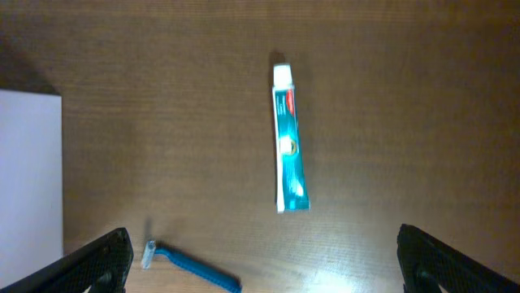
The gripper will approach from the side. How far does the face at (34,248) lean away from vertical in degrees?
Approximately 2°.

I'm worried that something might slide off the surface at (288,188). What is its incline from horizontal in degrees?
Approximately 12°.

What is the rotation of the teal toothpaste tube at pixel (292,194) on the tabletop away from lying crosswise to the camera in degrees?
Approximately 87°.

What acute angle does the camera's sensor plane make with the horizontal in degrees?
Approximately 6°.

